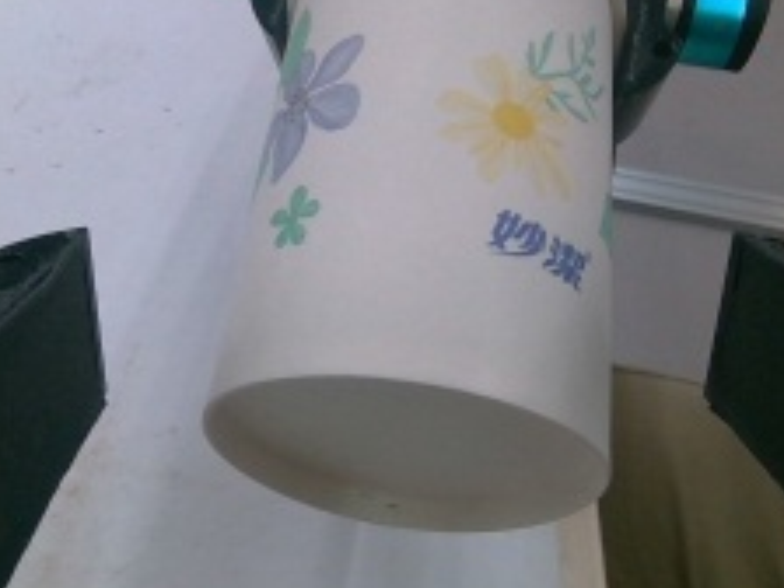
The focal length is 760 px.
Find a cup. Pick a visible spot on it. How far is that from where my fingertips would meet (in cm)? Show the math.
Where the fingertips would meet: pixel (401, 312), depth ≈ 11.4 cm
Cup: pixel (411, 404), depth ≈ 9.4 cm
Forward = object depth - fingertip depth = 9.4 - 11.4 = -2.0 cm
Right of the fingertips ≈ 0.0 cm
Down from the fingertips ≈ 1.0 cm
Total distance = sqrt(forward^2 + right^2 + down^2) = sqrt((-2.0)^2 + 0.0^2 + 1.0^2) = 2.2 cm
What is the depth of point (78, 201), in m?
0.313
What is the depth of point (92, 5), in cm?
41.8
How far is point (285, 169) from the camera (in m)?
0.114
